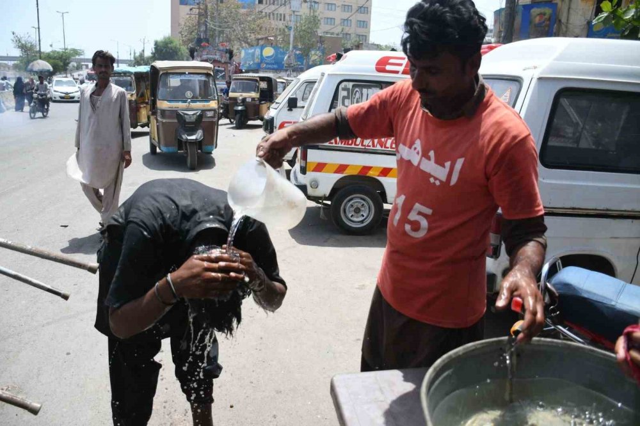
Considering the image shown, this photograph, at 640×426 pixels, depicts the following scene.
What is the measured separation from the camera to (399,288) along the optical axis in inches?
82.0

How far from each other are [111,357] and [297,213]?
1084 mm

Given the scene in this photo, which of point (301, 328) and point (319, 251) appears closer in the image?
point (301, 328)

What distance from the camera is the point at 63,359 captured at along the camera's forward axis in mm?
3676

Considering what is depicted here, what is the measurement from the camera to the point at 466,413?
1.42 m

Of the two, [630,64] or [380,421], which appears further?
[630,64]

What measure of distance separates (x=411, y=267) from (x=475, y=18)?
937 millimetres

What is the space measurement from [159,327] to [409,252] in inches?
41.9

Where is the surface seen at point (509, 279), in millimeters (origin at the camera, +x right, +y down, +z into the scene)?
(559, 197, 1524)

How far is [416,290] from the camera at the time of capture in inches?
79.7

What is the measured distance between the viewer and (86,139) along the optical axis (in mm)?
5703

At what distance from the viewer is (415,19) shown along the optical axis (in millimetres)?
1816

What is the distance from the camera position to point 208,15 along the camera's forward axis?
60.4 m

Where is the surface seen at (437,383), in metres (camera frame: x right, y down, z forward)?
(0.30, 0.43, 1.32)

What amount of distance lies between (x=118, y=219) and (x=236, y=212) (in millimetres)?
486

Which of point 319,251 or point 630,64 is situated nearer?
point 630,64

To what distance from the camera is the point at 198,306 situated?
179 centimetres

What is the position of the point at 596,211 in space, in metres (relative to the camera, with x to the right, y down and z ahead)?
(2.01, -0.01, 3.77)

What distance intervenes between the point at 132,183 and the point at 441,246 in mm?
8874

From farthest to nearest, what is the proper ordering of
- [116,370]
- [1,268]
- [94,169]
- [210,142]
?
[210,142] → [94,169] → [1,268] → [116,370]

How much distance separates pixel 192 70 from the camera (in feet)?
40.3

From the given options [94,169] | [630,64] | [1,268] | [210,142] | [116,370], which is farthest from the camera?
[210,142]

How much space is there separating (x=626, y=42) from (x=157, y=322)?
3678mm
